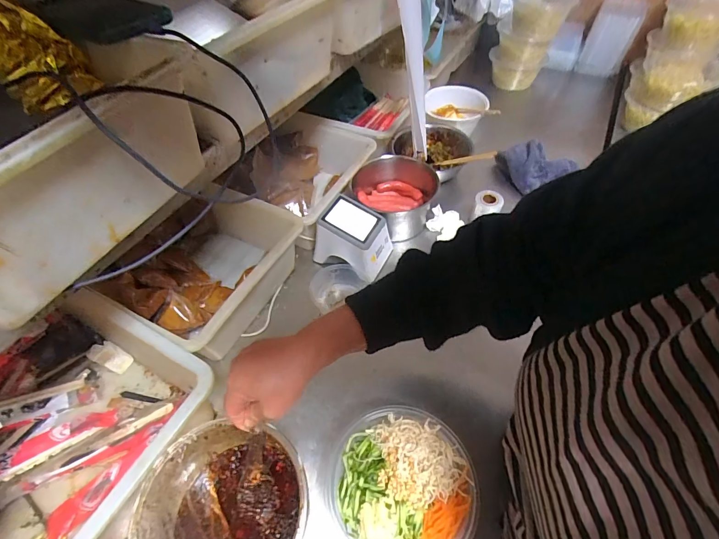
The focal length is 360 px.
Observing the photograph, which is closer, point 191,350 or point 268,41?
point 268,41

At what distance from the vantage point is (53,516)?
439 mm

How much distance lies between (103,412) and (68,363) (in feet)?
0.38

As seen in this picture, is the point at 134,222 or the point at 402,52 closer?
the point at 134,222

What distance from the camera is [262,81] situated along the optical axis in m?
0.42

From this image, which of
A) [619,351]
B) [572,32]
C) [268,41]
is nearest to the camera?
[619,351]

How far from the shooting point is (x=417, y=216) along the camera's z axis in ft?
2.28

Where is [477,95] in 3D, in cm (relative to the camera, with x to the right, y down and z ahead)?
(31.4, -46.4, 95.4)

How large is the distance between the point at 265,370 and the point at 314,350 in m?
0.05

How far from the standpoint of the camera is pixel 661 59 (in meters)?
0.88

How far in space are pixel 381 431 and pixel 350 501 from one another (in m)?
0.08

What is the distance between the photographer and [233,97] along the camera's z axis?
39.1 centimetres

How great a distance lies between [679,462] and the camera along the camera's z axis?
0.599 ft

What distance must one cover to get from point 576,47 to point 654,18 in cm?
18.8

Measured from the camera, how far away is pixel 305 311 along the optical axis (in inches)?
24.82

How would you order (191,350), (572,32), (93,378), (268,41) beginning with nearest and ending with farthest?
(268,41) < (191,350) < (93,378) < (572,32)

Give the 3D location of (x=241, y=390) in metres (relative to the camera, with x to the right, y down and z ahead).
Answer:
(-0.113, 0.116, 0.343)

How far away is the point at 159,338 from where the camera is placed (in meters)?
0.46

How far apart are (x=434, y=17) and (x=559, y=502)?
838 millimetres

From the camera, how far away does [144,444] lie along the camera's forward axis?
1.570ft

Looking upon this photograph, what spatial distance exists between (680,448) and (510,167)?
2.360 ft

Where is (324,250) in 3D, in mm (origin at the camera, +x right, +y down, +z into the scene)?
(-64, -35, 664)

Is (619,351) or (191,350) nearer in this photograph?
(619,351)
